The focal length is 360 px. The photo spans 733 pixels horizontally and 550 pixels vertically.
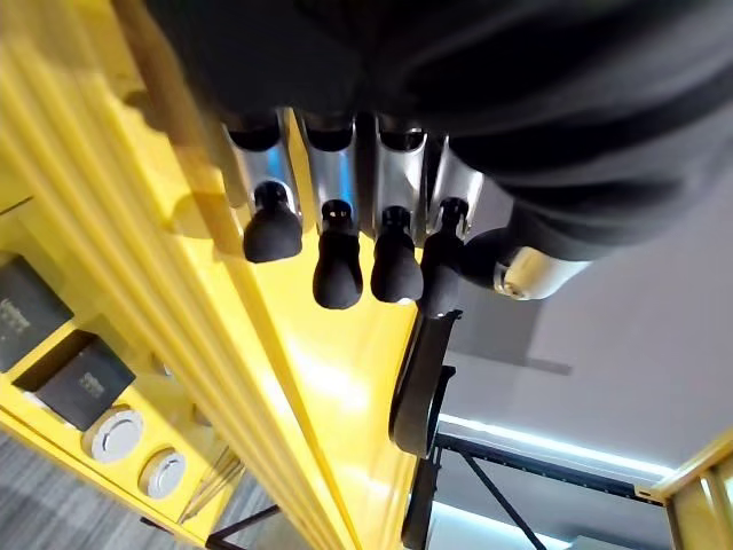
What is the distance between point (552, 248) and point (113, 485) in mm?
772

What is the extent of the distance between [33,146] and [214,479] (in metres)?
0.948

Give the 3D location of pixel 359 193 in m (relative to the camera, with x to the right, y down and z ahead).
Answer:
(-0.005, -0.032, 0.110)

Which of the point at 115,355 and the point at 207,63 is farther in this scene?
the point at 115,355

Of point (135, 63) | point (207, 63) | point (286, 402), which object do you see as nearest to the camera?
point (207, 63)

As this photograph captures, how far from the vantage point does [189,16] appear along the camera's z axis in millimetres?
64

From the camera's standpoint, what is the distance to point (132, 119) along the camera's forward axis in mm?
102

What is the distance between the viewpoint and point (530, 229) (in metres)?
0.085

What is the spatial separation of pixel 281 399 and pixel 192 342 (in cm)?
5.9

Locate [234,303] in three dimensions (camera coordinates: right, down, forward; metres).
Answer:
(-0.060, 0.002, 0.150)

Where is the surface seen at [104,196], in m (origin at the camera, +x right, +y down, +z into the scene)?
(-0.089, -0.033, 0.117)

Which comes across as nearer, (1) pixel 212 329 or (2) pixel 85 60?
(2) pixel 85 60

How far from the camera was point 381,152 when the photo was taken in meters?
0.095

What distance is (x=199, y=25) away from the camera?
0.065 meters

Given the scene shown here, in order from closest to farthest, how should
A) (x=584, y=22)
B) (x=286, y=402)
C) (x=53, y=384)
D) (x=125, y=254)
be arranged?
(x=584, y=22)
(x=125, y=254)
(x=286, y=402)
(x=53, y=384)

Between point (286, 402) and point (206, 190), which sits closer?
point (206, 190)

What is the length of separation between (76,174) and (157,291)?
0.049 metres

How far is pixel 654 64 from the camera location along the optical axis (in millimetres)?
46

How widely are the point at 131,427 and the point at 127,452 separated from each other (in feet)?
0.133

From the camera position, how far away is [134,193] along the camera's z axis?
112 mm

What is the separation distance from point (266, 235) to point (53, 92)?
0.225ft

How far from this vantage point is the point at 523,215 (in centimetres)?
8.4

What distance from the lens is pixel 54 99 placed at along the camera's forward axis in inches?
3.84
